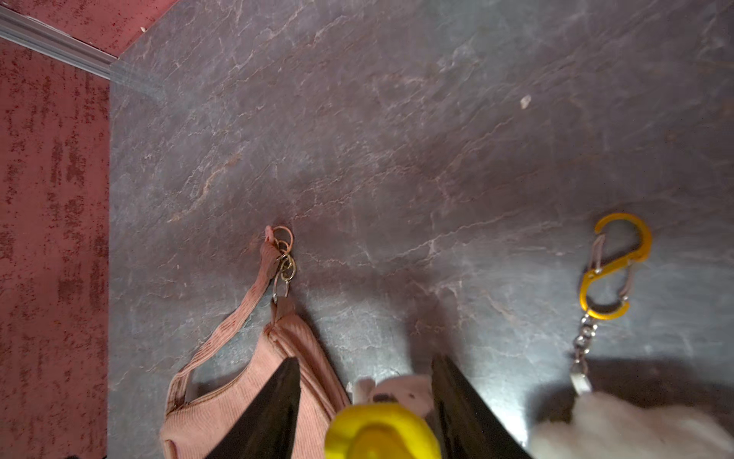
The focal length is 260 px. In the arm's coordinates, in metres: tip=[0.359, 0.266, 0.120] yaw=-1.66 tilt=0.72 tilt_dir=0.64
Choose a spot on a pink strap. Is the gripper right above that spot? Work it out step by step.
Pink strap: at (233, 322)
Where the gripper would land: (439, 306)
Offset right in the image ≈ -0.222 m
Offset up in the image ≈ -0.041 m
Image right, in the arm's axes = (cos(yaw), sin(yaw)) = (cos(-1.66), sin(-1.66)) = (-0.089, -0.996)
Image up, in the arm's axes = (-sin(yaw), cos(yaw)) = (0.996, -0.089)
Move = offset right · image right + offset up · image up = -0.222 · (-0.089, -0.996) + (-0.041) · (0.996, -0.089) = (-0.021, 0.225) m
Target = tip + move = (0.359, 0.266) + (-0.021, 0.225) = (0.338, 0.491) m
Length of the move = √((-0.021)² + 0.225²) = 0.226 m
Lined up (within 0.02 m)? 0.226 ≥ 0.02, so no
